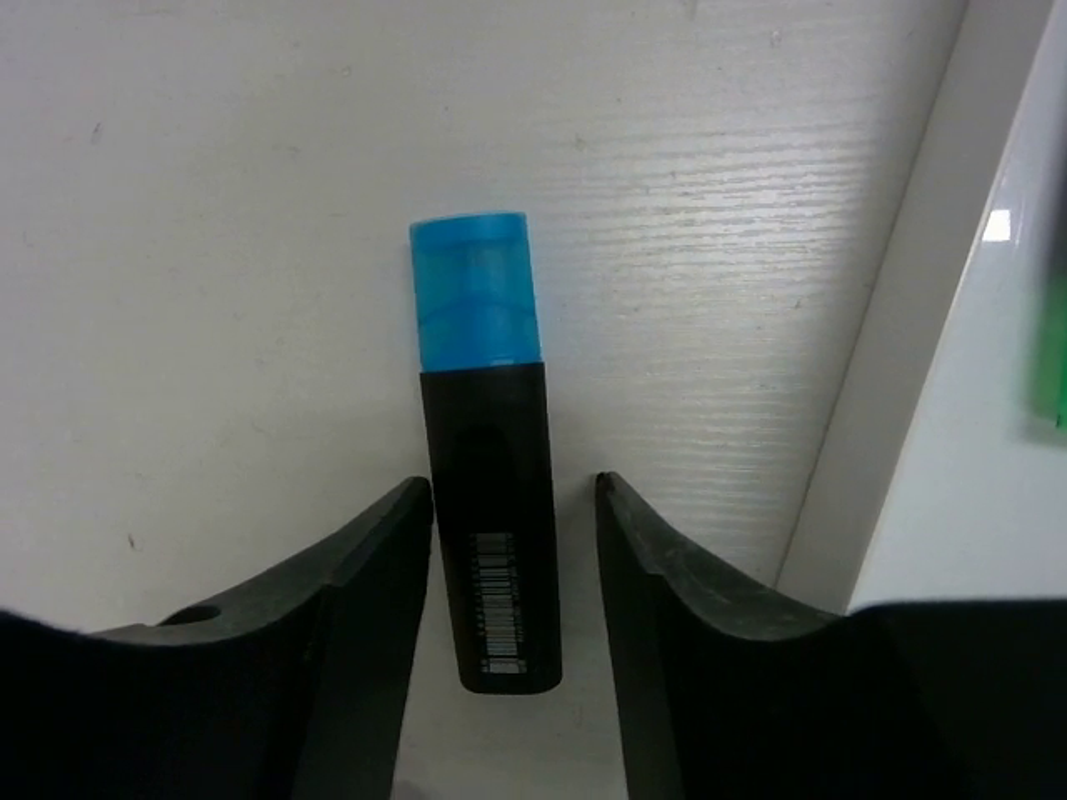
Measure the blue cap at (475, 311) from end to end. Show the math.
Physical size ~ 2.9 cm
Edges: (466, 217), (481, 368)
Size in pixels = sqrt((481 - 466)**2 + (368 - 217)**2) = 152 px
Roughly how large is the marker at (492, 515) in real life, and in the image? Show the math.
Physical size ~ 10.1 cm
Edges: (471, 215), (505, 692)
Size in pixels = sqrt((505 - 471)**2 + (692 - 215)**2) = 478 px
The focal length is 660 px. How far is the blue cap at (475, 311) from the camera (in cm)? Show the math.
Distance = focal length * physical size / size in pixels = 660 * 2.9 / 152 = 12.6 cm
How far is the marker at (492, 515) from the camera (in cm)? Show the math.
Distance = focal length * physical size / size in pixels = 660 * 10.1 / 478 = 13.9 cm
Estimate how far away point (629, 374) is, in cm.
15.1
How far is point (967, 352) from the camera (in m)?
0.14
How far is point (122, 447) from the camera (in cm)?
16.4
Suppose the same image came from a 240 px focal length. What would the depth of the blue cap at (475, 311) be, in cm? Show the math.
Distance = focal length * physical size / size in pixels = 240 * 2.9 / 152 = 4.6 cm
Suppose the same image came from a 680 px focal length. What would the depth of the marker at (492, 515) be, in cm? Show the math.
Distance = focal length * physical size / size in pixels = 680 * 10.1 / 478 = 14.4 cm
